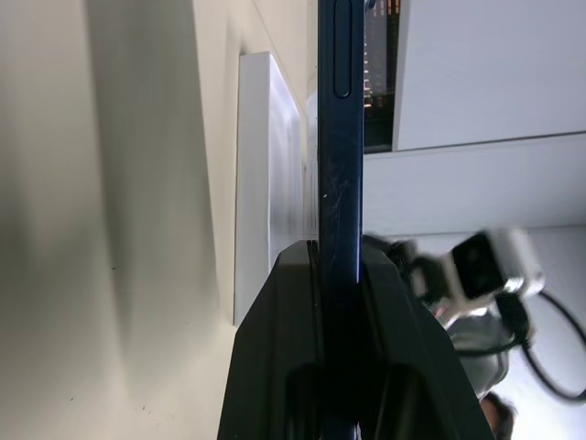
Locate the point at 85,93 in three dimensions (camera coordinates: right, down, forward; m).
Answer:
(-0.068, -0.041, 0.115)

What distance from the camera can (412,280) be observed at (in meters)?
0.268

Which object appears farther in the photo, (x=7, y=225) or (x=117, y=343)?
(x=117, y=343)

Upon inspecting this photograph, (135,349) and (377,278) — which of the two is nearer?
(377,278)

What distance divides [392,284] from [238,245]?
0.183 metres

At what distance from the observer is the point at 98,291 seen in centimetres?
11.8

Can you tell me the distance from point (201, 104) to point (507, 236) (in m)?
0.210

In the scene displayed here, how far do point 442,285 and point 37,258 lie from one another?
249 mm

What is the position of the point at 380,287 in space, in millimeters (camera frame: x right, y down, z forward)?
(17, 13, 69)

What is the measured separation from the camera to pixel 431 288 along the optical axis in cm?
26.4

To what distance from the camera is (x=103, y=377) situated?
0.392 feet

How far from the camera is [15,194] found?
91 millimetres

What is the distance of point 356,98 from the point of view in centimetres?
7.2

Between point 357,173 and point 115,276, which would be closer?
point 357,173

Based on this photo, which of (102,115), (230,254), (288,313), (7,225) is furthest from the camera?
(230,254)

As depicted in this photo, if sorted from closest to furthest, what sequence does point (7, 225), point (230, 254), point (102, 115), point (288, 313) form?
1. point (288, 313)
2. point (7, 225)
3. point (102, 115)
4. point (230, 254)

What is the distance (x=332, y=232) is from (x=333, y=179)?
0.034 feet

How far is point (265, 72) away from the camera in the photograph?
26.8 cm

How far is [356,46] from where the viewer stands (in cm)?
7.2

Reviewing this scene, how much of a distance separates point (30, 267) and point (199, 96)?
127mm

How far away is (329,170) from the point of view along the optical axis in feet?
0.233

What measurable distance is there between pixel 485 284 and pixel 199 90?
220mm

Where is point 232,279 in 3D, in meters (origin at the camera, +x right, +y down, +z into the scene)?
(-0.041, 0.039, 0.238)
